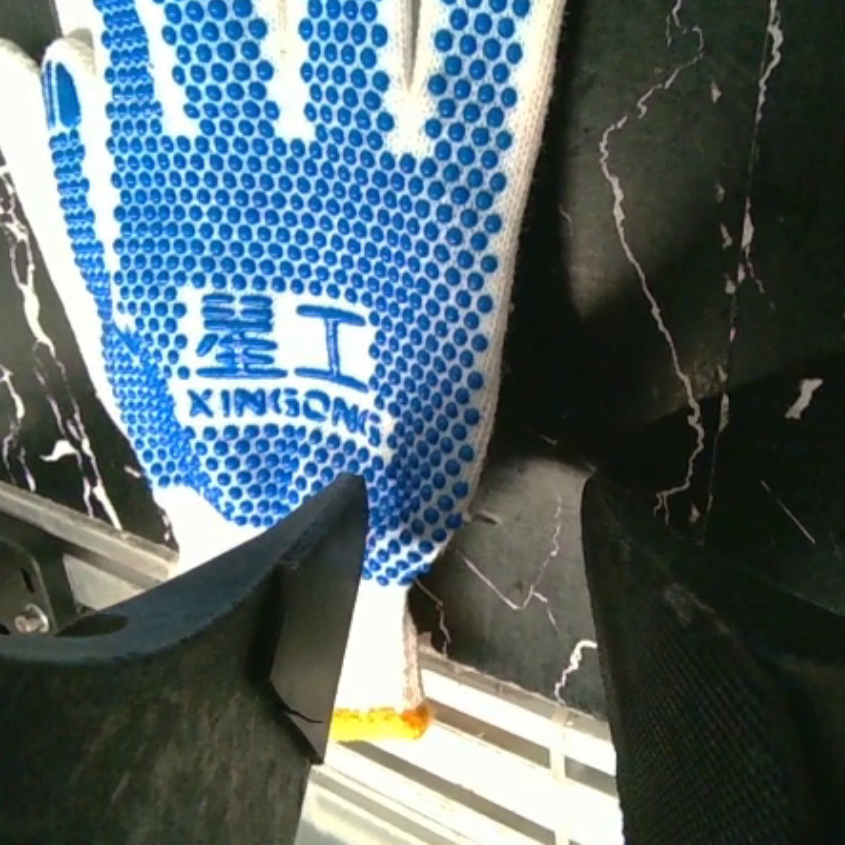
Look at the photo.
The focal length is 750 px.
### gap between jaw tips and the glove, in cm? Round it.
It's 7 centimeters.

